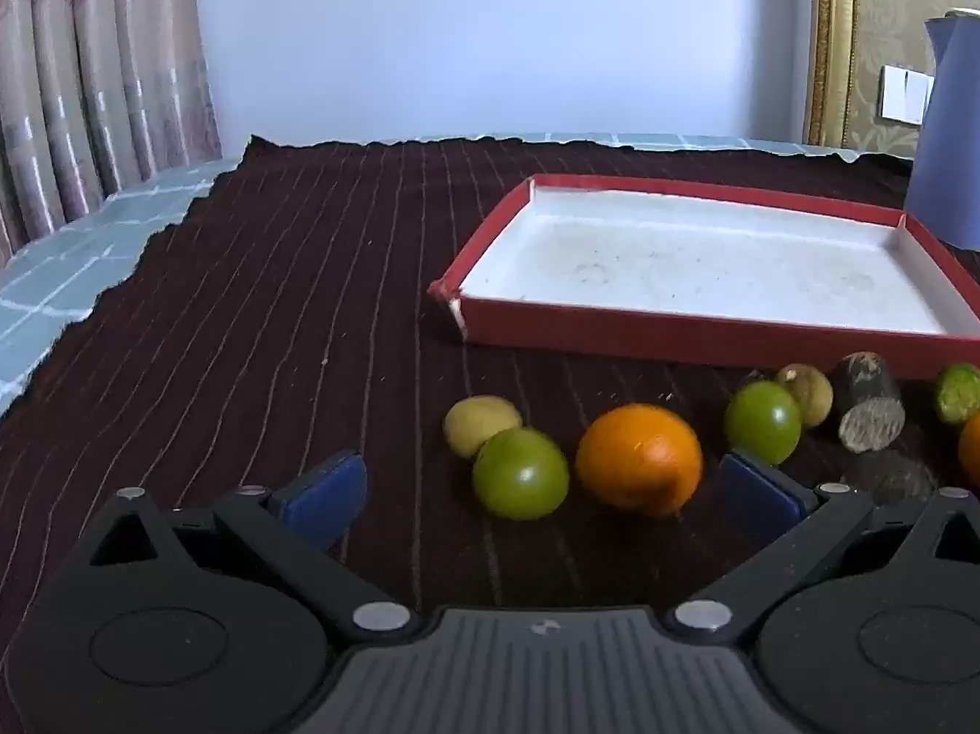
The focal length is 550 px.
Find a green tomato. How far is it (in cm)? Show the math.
Location: (518, 472)
Edges: (473, 473), (568, 473)
Size in pixels = 568 − 473 = 95 px
Physical size ≈ 3.4 cm
Depth = focal length × physical size ÷ size in pixels = 550 × 3.4 ÷ 95 = 19.7 cm
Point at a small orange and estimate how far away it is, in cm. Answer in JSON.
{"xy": [640, 458], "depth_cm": 17.7}
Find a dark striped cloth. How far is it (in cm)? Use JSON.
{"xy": [274, 333], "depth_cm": 30.0}
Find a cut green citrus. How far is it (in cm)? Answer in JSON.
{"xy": [962, 390], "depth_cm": 20.5}
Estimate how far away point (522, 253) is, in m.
0.38
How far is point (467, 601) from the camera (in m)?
0.16
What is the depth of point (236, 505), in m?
0.08
